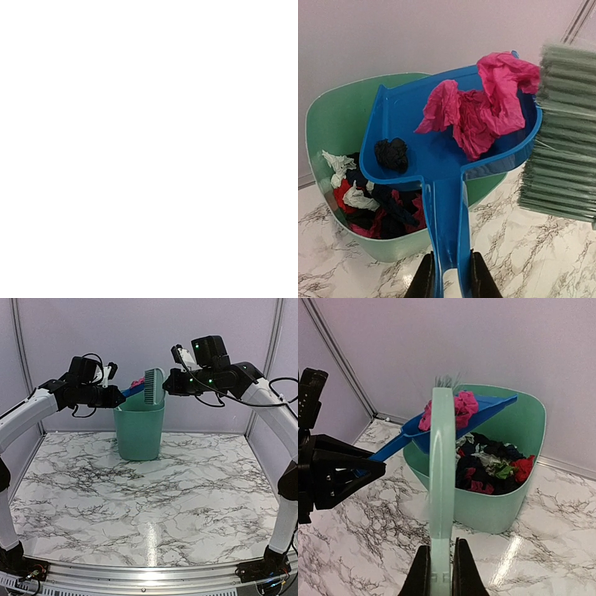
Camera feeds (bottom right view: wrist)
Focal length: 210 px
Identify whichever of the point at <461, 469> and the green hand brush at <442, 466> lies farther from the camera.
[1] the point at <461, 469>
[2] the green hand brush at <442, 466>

[1] the point at <461, 469>

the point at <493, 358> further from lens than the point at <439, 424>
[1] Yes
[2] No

[1] Yes

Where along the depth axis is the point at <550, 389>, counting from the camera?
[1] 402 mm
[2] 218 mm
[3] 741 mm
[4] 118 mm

[1] 402 mm

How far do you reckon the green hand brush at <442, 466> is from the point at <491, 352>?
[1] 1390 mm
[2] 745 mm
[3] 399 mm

[3] 399 mm

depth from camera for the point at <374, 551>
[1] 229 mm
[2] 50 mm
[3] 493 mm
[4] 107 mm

[3] 493 mm

